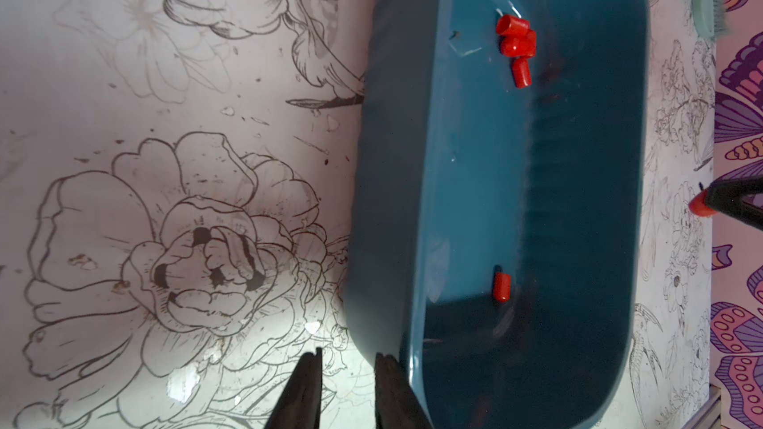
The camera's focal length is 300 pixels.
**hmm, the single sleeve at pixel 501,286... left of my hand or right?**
right

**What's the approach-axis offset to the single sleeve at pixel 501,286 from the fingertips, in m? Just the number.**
0.091

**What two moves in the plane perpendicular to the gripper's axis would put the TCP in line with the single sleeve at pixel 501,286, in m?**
0.102 right, 0.049 down

